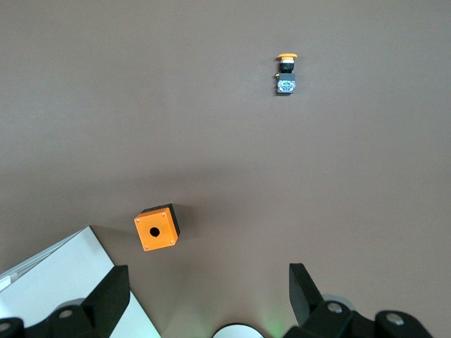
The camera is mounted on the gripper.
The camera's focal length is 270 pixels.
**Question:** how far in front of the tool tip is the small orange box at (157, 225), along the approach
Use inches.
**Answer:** 16.0 inches forward.

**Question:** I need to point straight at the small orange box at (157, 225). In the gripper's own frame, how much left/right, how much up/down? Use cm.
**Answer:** The gripper should go 13.3 centimeters left and 10.6 centimeters down.

